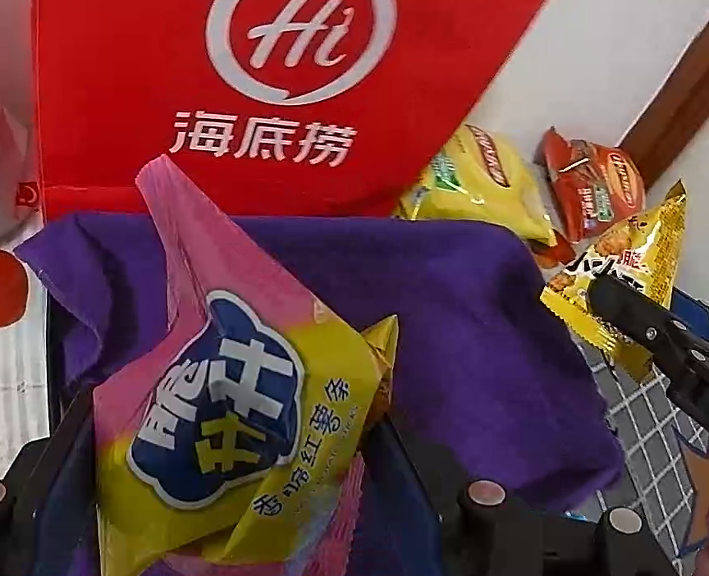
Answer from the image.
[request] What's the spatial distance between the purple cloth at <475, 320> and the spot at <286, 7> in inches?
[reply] 9.7
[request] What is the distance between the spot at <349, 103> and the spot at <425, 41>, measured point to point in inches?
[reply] 2.0
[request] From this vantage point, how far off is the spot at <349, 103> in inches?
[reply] 9.4
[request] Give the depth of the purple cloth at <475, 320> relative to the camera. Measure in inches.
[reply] 14.0
